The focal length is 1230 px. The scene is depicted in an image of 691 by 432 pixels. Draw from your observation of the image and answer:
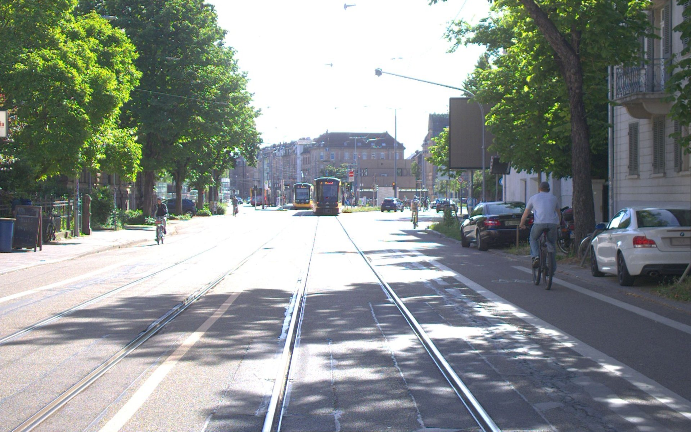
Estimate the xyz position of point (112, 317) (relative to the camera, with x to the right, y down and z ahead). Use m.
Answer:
(-2.93, 1.33, 15.67)

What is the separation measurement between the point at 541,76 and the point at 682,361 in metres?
18.5

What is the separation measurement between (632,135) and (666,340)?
2875 centimetres

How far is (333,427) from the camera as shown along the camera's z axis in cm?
820

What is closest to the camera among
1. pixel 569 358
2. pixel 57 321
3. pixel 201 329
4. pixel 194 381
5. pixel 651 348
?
pixel 194 381

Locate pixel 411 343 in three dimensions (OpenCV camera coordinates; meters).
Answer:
(0.72, 1.38, 12.92)

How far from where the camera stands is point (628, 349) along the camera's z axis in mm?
12757

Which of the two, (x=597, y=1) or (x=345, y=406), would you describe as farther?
(x=597, y=1)

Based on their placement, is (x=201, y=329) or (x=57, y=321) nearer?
(x=201, y=329)

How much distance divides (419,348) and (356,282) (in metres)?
9.59

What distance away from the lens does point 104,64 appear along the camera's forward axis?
146ft

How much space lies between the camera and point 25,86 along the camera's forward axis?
1647 inches

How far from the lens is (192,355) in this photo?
11917 millimetres

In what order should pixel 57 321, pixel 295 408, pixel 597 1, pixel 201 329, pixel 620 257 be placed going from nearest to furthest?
pixel 295 408 < pixel 201 329 < pixel 57 321 < pixel 620 257 < pixel 597 1

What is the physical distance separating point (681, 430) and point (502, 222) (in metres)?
28.9

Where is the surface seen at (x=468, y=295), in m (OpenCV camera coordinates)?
(1.94, 1.29, 19.03)

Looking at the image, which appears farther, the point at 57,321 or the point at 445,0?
the point at 445,0

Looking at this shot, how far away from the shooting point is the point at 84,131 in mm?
41574

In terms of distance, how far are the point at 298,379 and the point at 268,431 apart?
2.33m

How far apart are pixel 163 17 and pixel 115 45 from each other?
21.6m

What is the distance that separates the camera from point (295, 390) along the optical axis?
1009 cm

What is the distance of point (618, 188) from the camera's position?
47515 mm

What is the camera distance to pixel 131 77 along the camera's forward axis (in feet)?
155
